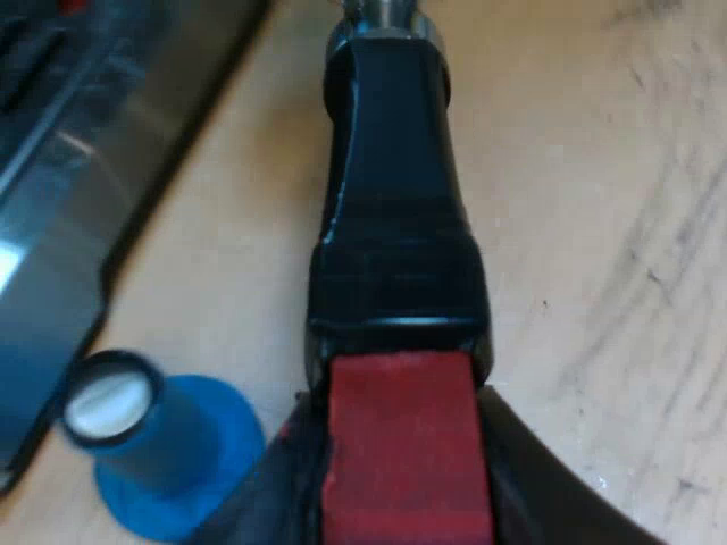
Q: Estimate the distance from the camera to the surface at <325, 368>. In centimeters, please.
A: 10
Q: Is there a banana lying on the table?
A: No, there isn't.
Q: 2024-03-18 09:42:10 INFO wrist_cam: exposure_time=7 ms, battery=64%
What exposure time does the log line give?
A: 7 ms
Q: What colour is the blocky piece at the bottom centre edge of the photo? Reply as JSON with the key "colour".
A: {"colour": "red"}
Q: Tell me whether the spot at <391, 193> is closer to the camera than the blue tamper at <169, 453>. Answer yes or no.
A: Yes
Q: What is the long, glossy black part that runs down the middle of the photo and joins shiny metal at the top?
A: A handle
